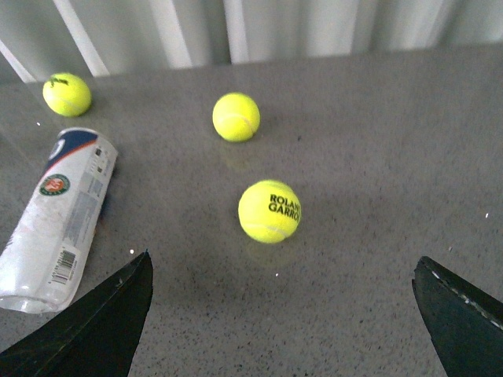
the tennis ball @ (x=269, y=204) width, estimated: 0.066 metres
measured distance the can @ (x=44, y=255) to the tennis ball @ (x=269, y=204): 0.223 metres
the can distance from lens: 0.296 metres
distance camera to the tennis ball @ (x=269, y=204): 0.321 metres
